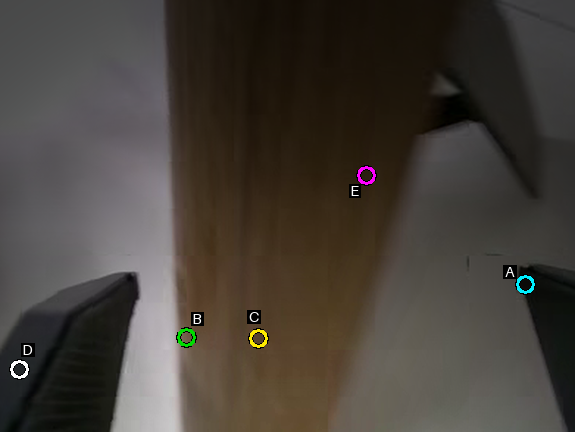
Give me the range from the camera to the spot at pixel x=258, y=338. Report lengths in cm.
9.3 centimeters
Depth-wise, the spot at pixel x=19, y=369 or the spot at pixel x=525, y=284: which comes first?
the spot at pixel x=19, y=369
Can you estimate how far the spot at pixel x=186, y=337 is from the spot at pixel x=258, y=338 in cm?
1.6 centimeters
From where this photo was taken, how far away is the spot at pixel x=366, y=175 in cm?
8.2 centimeters
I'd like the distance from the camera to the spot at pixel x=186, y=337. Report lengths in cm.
10.2 centimeters
